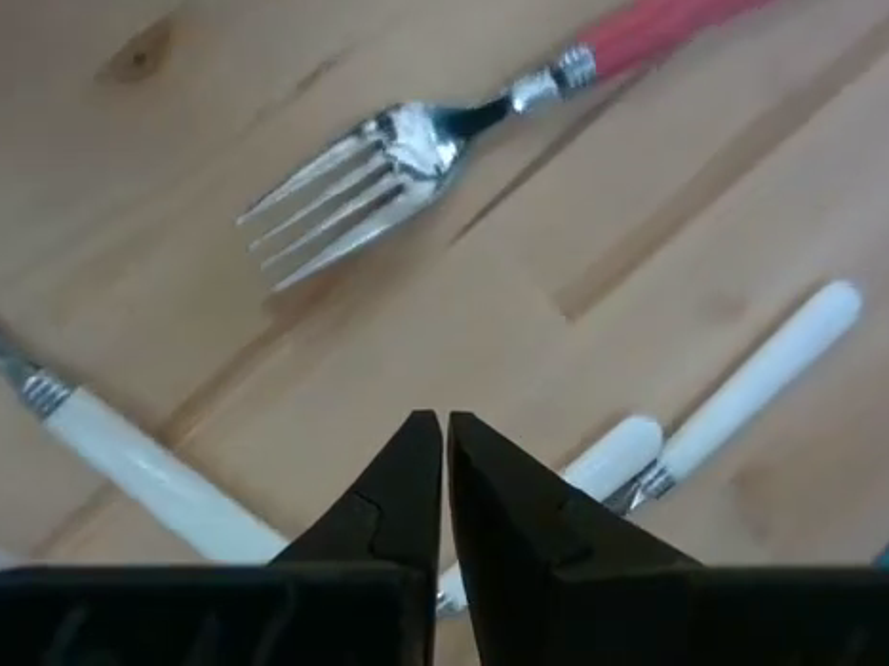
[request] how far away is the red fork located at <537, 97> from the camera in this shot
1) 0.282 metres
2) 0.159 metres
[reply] 2) 0.159 metres
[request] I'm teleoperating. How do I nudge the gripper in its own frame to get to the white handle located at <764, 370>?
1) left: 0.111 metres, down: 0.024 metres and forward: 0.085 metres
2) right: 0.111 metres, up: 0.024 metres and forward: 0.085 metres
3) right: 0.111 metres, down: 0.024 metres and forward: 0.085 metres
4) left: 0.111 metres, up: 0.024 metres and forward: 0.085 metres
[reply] 3) right: 0.111 metres, down: 0.024 metres and forward: 0.085 metres
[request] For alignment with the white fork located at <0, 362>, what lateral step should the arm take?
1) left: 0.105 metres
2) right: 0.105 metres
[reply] 1) left: 0.105 metres
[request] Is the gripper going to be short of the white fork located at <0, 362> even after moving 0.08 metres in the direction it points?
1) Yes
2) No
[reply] 2) No
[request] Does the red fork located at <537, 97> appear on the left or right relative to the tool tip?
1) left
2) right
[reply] 2) right
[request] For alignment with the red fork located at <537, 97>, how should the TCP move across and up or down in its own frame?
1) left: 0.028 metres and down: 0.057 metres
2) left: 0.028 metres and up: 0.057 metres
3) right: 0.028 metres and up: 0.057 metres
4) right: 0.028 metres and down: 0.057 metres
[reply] 3) right: 0.028 metres and up: 0.057 metres
